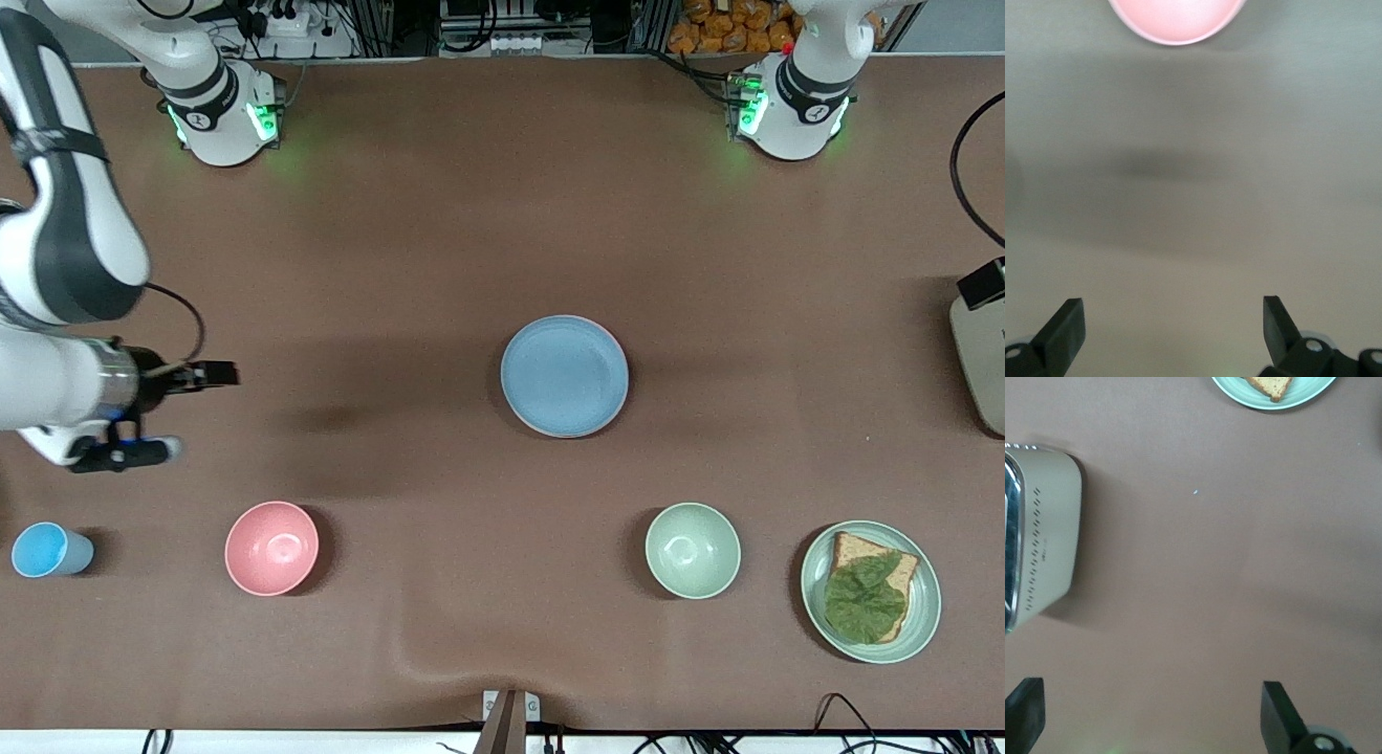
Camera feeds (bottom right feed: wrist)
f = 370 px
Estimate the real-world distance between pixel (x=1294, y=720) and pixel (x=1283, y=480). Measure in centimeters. around 46.3 centimeters
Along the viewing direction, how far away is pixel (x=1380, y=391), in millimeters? around 491 millimeters
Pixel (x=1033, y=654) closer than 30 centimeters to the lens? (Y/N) N
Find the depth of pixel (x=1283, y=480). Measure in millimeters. around 539 millimeters
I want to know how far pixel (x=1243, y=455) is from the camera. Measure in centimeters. around 53.8 centimeters
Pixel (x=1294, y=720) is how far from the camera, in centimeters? around 12.1 centimeters
